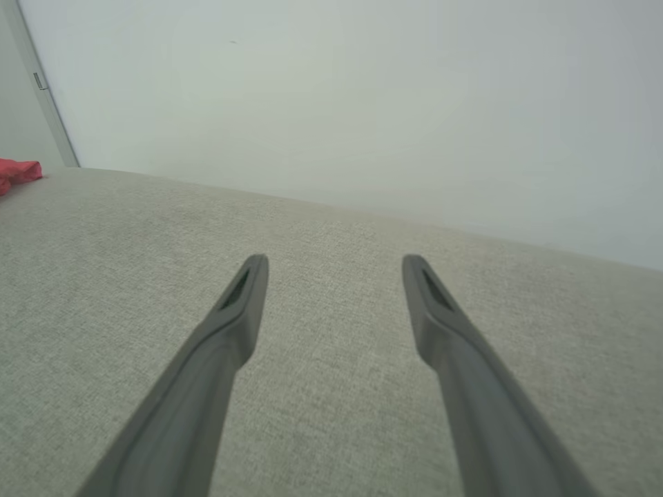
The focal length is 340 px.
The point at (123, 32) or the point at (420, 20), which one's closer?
The point at (420, 20)
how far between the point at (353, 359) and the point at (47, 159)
Roughly 97.3 centimetres
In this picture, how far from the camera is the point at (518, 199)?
Roughly 45.4 centimetres
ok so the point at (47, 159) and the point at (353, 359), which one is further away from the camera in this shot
The point at (47, 159)
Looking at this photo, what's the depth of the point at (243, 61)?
Roughly 52.8 centimetres
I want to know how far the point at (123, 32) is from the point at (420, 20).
Roughly 54.6 centimetres
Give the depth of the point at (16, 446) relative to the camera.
Roughly 13.6 centimetres
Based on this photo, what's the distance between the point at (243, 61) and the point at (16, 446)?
Roughly 54.8 centimetres
